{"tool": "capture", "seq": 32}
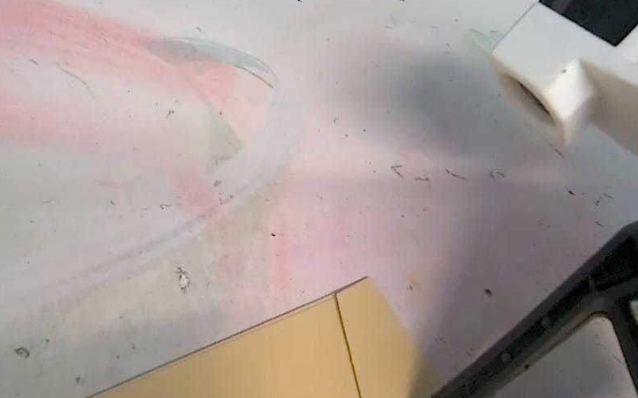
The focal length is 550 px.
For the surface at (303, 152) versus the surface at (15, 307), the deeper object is the surface at (303, 152).
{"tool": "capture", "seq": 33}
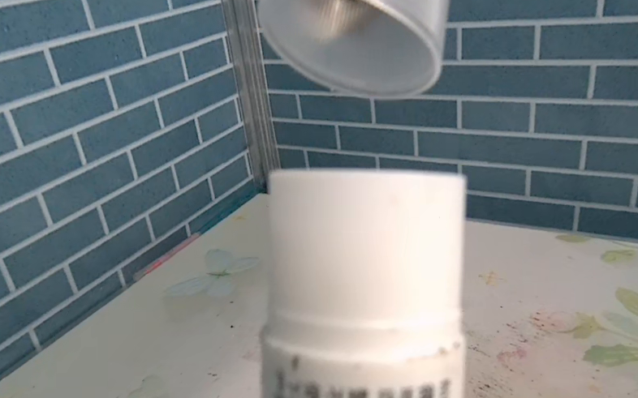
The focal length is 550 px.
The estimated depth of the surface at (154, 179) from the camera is 72.7 cm.
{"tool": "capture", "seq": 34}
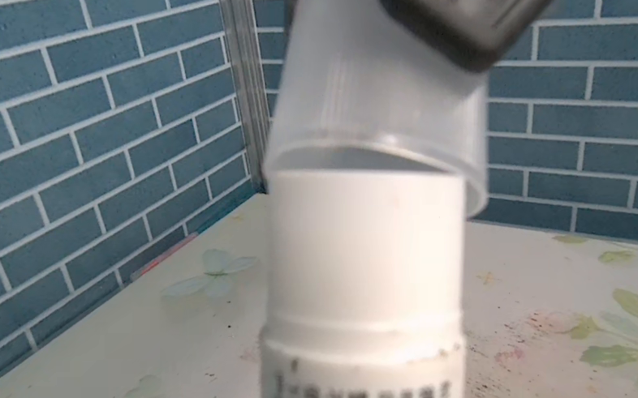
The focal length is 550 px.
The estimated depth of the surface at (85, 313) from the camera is 65.5 cm.
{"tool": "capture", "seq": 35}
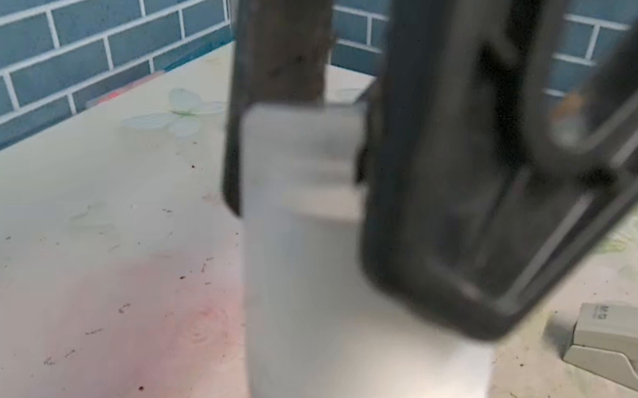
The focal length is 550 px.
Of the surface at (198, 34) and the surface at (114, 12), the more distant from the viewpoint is the surface at (198, 34).
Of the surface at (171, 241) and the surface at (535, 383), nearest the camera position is the surface at (535, 383).
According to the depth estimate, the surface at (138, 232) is 44.6 cm from the camera.
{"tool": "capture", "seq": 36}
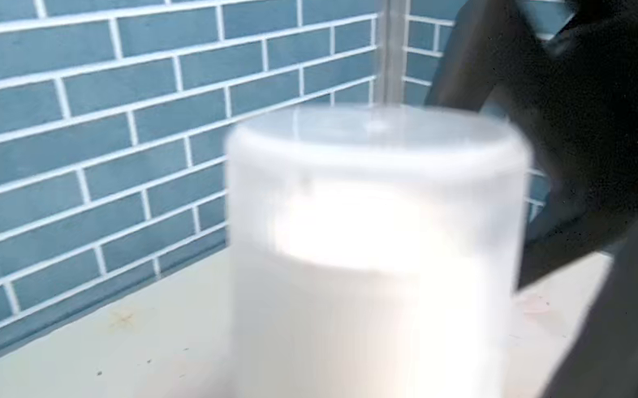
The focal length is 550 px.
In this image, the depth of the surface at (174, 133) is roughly 63.3 cm.
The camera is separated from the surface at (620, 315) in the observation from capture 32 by 13.5 cm.
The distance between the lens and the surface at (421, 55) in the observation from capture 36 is 83.4 cm.
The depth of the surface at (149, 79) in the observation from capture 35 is 68.8 cm.
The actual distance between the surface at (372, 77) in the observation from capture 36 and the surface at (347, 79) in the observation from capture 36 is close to 6.3 cm.
